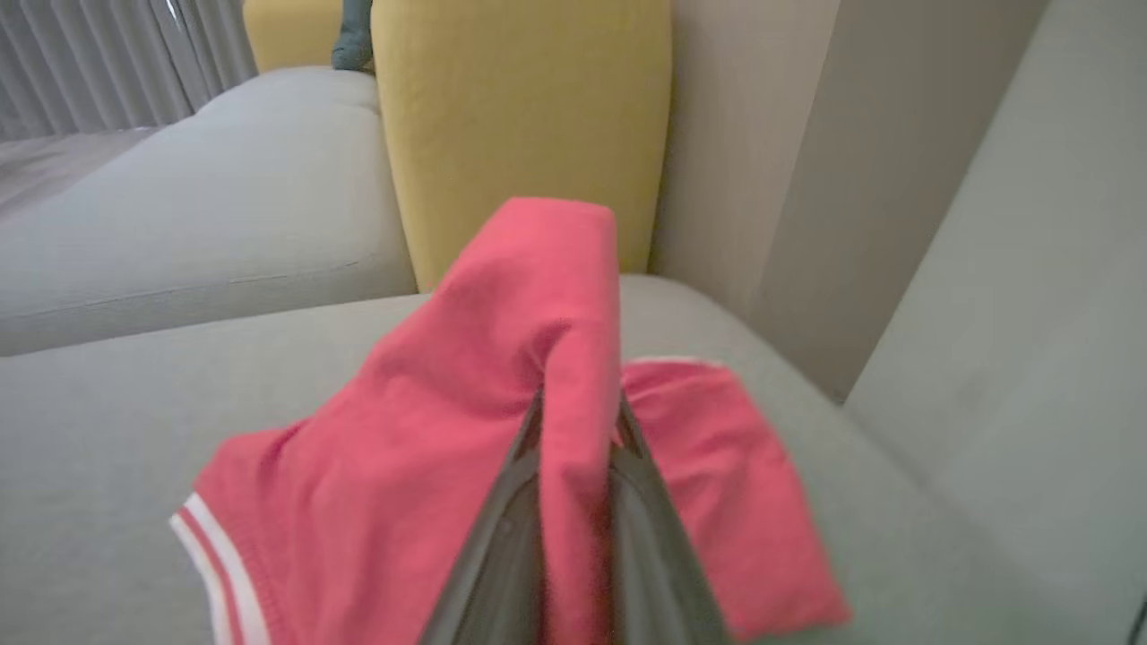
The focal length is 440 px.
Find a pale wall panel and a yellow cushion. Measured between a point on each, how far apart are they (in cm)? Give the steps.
Pale wall panel: at (852, 178), depth: about 40.6 cm
Yellow cushion: at (528, 126), depth: about 44.0 cm
Difference across the image: about 31.2 cm
Depth difference = 44.0 - 40.6 = 3.4 cm
Straight-line distance = sqrt(difference across the image^2 + depth difference^2) = sqrt(31.2^2 + 3.4^2) = 31.4 cm
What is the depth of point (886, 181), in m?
0.423
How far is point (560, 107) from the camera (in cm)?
43.8
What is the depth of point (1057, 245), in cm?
39.8
